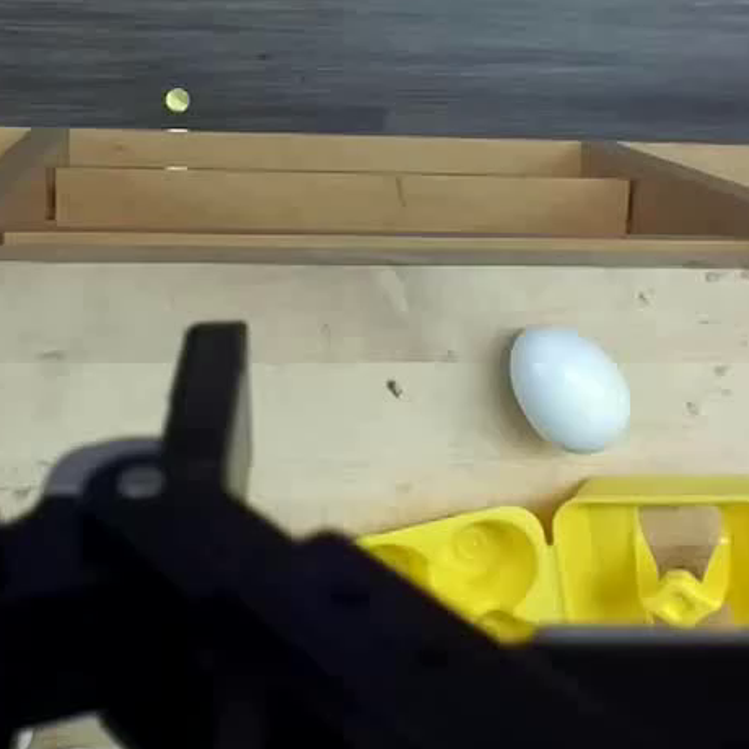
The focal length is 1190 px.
<question>Compared to 100mm, is the white egg located at column 572, row 389 wider?</question>
<answer>no</answer>
